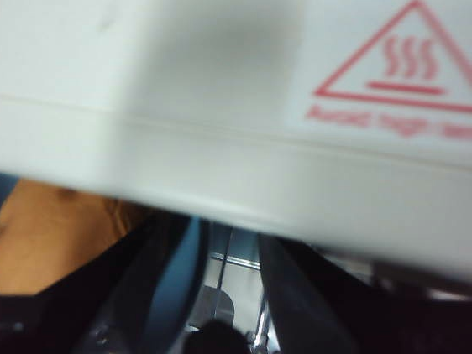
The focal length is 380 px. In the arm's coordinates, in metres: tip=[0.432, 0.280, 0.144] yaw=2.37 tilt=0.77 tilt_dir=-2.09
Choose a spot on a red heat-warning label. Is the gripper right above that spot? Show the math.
Red heat-warning label: at (392, 65)
Where the gripper would land: (209, 224)
Error right in the picture ≈ 0.045 m
Error up in the picture ≈ 0.008 m
Picture right, in the arm's axes = (cos(yaw), sin(yaw)) = (cos(2.37), sin(2.37)) = (-0.717, 0.697)
Picture up, in the arm's axes = (-sin(yaw), cos(yaw)) = (-0.697, -0.717)
Move = error right × picture right + error up × picture up = 0.045 × (-0.717, 0.697) + 0.008 × (-0.697, -0.717) = (-0.038, 0.026) m
Target = tip + move = (0.432, 0.280) + (-0.038, 0.026) = (0.394, 0.306) m
Distance to move = √((-0.038)² + 0.026²) = 0.046 m
Lined up (within 0.02 m)? 0.046 ≥ 0.02, so no
